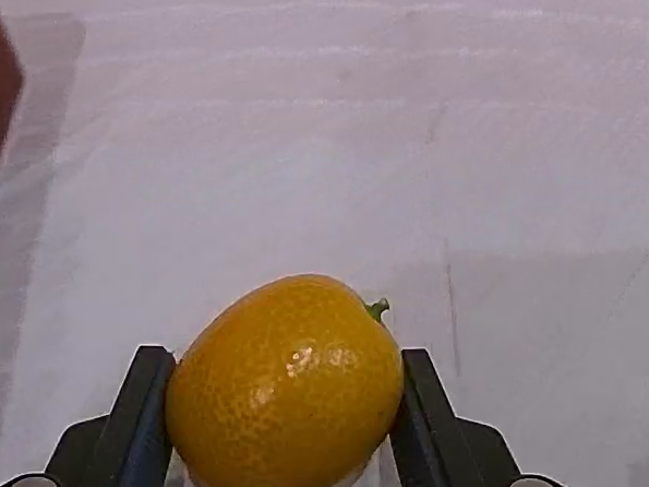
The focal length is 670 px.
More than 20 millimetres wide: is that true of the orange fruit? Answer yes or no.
yes
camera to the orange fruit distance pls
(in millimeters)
approximately 95 millimetres
